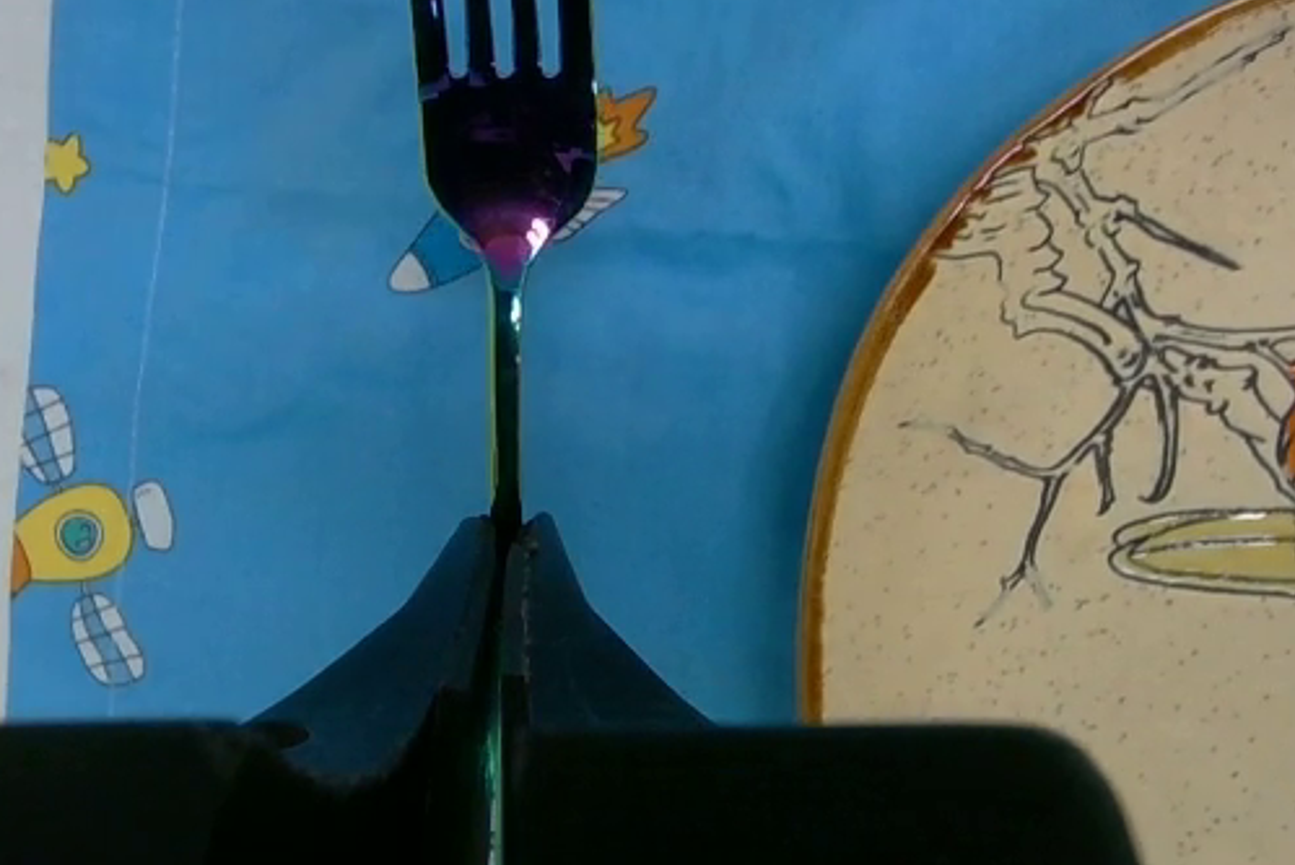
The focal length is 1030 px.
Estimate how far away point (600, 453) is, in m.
0.190
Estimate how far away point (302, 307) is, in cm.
20.5
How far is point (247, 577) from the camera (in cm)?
21.5
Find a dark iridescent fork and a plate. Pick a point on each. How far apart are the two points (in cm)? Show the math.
Dark iridescent fork: pixel (504, 136), depth ≈ 13.2 cm
Plate: pixel (1093, 523), depth ≈ 16.1 cm
Difference in the image plane ≈ 10.6 cm
Depth difference = 16.1 - 13.2 = 2.9 cm
Straight-line distance = sqrt(difference in the image plane^2 + depth difference^2) = sqrt(10.6^2 + 2.9^2) = 11.0 cm
